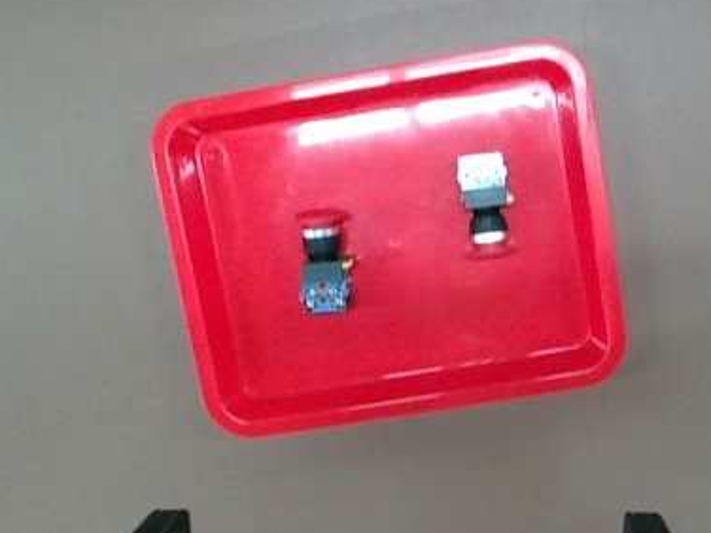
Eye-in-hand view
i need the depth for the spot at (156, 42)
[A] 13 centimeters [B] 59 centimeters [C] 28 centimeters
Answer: [B] 59 centimeters
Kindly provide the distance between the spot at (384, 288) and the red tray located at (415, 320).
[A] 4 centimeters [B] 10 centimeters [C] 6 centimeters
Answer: [A] 4 centimeters
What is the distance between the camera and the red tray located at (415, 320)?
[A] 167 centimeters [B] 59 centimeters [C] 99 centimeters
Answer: [B] 59 centimeters
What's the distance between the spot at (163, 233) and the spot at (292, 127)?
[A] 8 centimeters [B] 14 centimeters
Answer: [B] 14 centimeters
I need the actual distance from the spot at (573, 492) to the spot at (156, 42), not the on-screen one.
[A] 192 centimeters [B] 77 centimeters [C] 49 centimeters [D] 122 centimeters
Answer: [C] 49 centimeters
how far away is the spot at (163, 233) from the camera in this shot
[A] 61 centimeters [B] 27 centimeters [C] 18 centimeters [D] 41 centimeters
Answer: [A] 61 centimeters
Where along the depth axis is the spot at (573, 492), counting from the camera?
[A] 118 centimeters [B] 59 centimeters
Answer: [B] 59 centimeters
